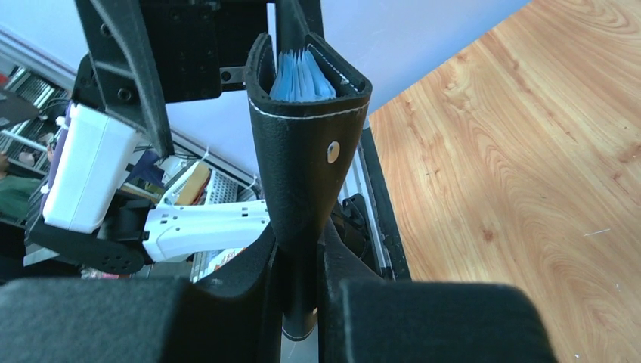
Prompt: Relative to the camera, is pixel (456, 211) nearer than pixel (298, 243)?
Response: no

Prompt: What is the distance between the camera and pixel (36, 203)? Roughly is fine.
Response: 372 mm

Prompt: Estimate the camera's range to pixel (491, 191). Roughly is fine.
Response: 426 mm

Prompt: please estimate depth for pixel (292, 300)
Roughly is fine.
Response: 118 mm

